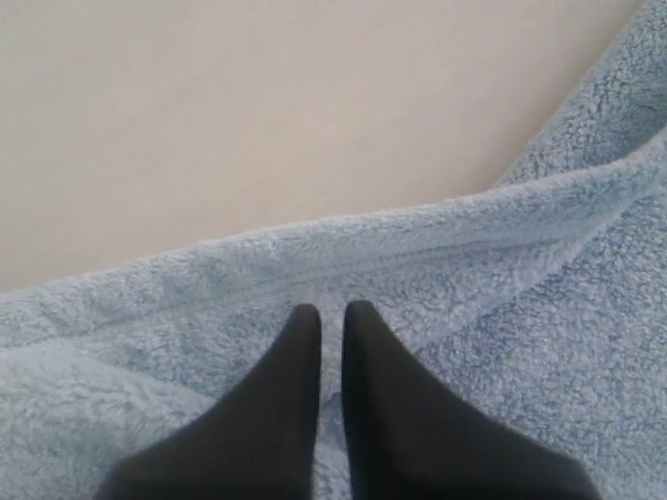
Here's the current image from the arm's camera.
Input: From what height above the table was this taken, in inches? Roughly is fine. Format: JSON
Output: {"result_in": 7}
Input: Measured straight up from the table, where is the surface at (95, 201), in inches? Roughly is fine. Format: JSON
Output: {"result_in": 0}
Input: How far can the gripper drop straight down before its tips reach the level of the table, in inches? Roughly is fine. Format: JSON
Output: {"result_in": 2}
